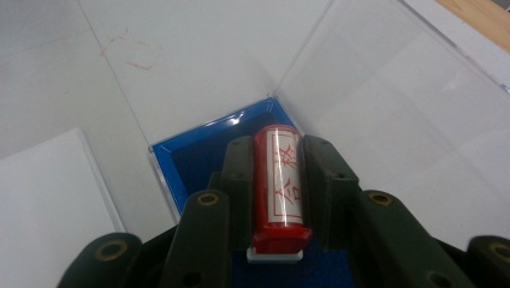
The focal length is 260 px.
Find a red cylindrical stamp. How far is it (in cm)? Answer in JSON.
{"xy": [282, 237], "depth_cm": 7.9}
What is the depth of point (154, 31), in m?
0.217
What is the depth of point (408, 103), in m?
0.178
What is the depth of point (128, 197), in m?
0.153
